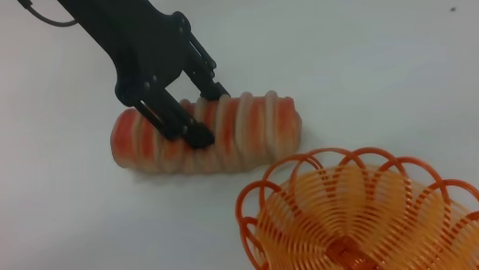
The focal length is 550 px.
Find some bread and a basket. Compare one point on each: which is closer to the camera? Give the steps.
Bread: pixel (250, 123), depth ~ 39.1 cm
Basket: pixel (391, 269), depth ~ 31.9 cm
Comparison: 31.9 < 39.1
Closer to the camera: basket
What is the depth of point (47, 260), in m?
0.382
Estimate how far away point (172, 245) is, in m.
0.371
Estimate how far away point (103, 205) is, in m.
0.412
